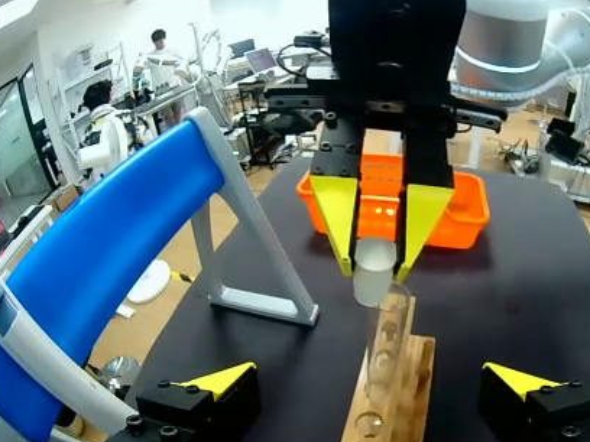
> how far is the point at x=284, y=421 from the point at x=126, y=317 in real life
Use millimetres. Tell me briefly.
Measured in 3D, the distance from the point at x=126, y=317 to the point at x=284, y=421 is 1628 millimeters.
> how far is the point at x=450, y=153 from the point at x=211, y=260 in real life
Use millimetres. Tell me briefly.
Measured in 3D, the distance from the point at x=211, y=260 to the point at x=450, y=153 is 2499 millimeters.
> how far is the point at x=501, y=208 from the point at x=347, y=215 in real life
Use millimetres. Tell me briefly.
Measured in 3D, the distance from the point at x=347, y=215 to the point at x=501, y=208 is 485 millimeters.
